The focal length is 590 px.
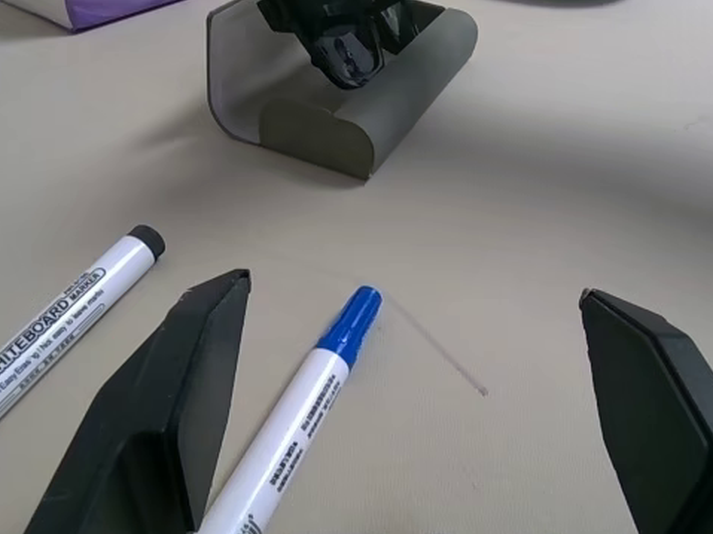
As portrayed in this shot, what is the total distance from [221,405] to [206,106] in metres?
0.226

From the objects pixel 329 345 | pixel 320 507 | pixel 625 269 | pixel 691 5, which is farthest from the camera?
pixel 691 5

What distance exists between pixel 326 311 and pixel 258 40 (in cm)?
14.7

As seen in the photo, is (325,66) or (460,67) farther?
(460,67)

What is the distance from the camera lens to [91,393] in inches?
6.93

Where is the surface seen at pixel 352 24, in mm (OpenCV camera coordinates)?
(-2, -118, 284)

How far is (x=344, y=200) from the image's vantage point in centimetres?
25.0

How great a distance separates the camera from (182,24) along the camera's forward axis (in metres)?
0.366

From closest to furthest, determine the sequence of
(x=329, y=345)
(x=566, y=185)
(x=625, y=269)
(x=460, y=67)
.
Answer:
(x=329, y=345), (x=625, y=269), (x=566, y=185), (x=460, y=67)

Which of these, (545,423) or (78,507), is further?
(545,423)

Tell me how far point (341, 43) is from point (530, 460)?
0.204 meters

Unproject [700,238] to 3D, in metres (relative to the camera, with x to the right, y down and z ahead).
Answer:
(0.145, -0.012, 0.243)

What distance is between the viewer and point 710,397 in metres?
0.085

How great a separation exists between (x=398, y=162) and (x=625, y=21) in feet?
0.842

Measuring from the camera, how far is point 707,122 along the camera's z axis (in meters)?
0.313

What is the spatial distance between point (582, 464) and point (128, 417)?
135mm

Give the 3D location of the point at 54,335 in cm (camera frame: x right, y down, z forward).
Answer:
(-9.1, 2.1, 17.7)

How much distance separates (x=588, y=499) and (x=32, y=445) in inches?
6.12

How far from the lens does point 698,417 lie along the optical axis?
82mm

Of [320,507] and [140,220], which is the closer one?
[320,507]

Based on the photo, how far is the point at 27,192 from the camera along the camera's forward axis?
243mm

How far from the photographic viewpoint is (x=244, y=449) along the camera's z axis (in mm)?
166

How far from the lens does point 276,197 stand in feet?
0.818
